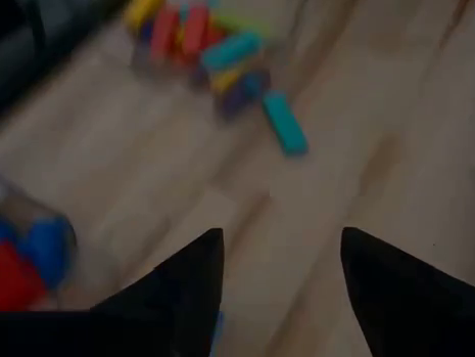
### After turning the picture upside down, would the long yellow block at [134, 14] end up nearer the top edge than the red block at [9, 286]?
no

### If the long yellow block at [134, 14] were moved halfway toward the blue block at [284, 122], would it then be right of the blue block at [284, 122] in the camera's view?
no

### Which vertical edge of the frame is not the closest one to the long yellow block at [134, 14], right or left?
right

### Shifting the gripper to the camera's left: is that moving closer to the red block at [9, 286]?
yes

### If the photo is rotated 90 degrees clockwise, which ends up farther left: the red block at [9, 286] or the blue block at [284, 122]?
the red block

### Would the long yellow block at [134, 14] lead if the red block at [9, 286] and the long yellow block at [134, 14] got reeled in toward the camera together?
no

